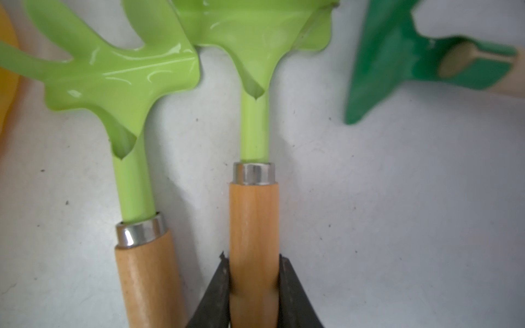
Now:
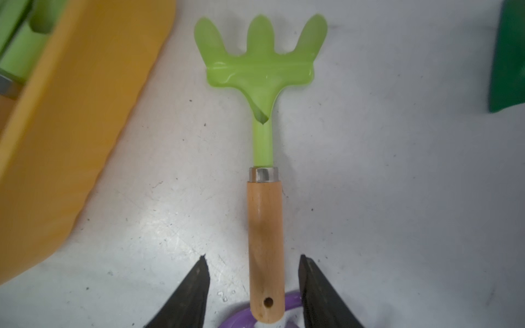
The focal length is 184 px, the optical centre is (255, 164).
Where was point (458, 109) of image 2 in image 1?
[426, 156]
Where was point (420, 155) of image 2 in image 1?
[375, 221]
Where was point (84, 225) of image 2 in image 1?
out of view
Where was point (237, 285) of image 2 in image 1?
out of view
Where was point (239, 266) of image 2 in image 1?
out of view
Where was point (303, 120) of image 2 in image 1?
[208, 183]
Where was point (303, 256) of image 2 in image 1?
on the gripper
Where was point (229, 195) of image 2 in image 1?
[108, 295]
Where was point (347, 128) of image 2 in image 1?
hidden
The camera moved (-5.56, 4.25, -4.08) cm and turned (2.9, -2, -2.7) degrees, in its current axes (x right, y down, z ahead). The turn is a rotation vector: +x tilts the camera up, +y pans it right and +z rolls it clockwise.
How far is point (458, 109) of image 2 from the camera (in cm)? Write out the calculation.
In image 1: (426, 156)
Lens distortion: small
Corrected for the turn = (426, 156) rotated by (-2.9, 2, 2.7) degrees = (438, 174)
Shift in y = 174 - 109 = 65 px
Pixels from centre = 174 - 164 = 10 px
Depth = (focal length * move down - pixels from centre * move ahead) / shift = (184 * 4.25 - 10 * (-4.08)) / 65 = (782 - (-40.8)) / 65 = 822.8 / 65 = 12.7 cm
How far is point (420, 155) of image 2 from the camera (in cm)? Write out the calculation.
In image 1: (375, 221)
Lens distortion: small
Corrected for the turn = (375, 221) rotated by (-2.9, 2, 2.7) degrees = (384, 239)
Shift in y = 239 - 155 = 84 px
Pixels from centre = 239 - 164 = 75 px
Depth = (focal length * move down - pixels from centre * move ahead) / shift = (184 * 4.25 - 75 * (-4.08)) / 84 = (782 - (-306)) / 84 = 1088 / 84 = 13.0 cm
